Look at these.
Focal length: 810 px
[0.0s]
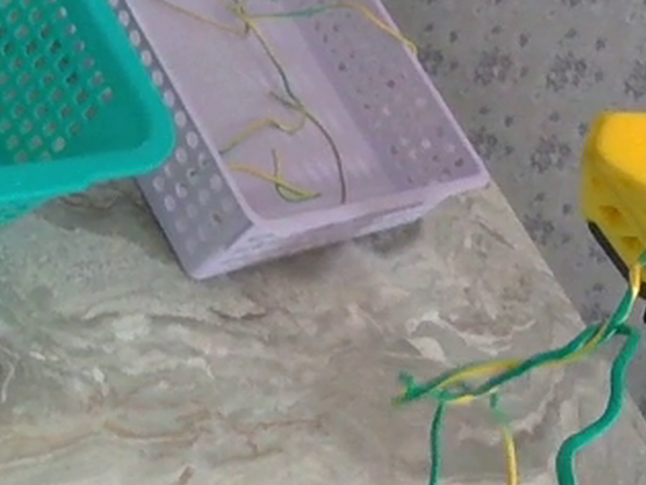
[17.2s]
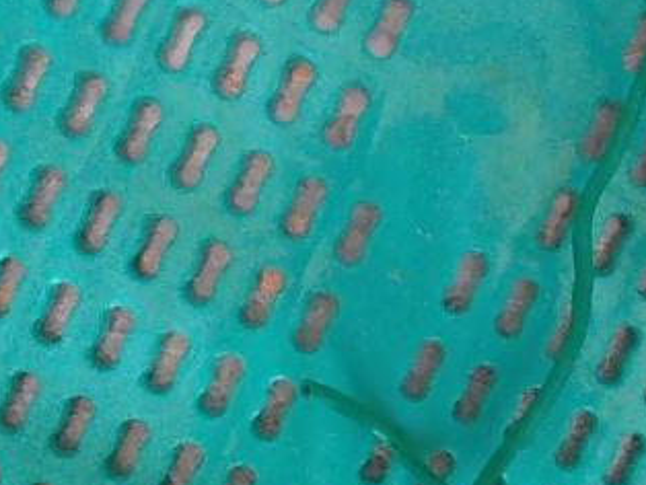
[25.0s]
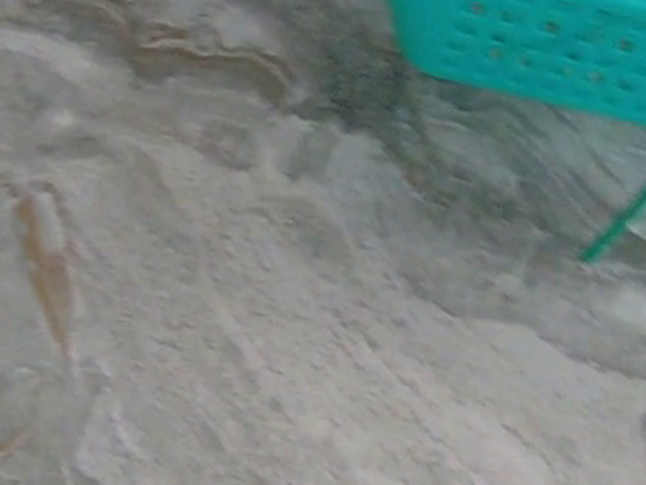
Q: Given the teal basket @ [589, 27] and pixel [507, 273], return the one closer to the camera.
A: teal basket @ [589, 27]
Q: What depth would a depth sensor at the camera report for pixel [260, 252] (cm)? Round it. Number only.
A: 25
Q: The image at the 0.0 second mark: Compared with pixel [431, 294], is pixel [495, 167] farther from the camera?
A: Yes
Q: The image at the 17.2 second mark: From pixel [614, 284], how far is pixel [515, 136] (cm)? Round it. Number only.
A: 3
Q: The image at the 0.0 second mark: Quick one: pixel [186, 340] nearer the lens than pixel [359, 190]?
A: Yes
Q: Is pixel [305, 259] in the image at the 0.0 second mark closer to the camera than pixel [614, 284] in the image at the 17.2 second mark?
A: No
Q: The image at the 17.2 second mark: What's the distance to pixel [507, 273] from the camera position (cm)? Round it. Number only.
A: 12
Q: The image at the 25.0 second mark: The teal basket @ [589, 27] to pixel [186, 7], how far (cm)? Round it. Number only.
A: 14
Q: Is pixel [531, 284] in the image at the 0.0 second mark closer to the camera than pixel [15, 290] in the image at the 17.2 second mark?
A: No
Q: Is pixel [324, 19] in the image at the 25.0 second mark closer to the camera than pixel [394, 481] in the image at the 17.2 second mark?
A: No
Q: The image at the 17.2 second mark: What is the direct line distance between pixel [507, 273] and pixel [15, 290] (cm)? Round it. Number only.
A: 7
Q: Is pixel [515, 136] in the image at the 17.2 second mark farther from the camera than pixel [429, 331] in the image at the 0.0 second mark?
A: No
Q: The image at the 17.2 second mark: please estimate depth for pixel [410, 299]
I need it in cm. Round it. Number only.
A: 12
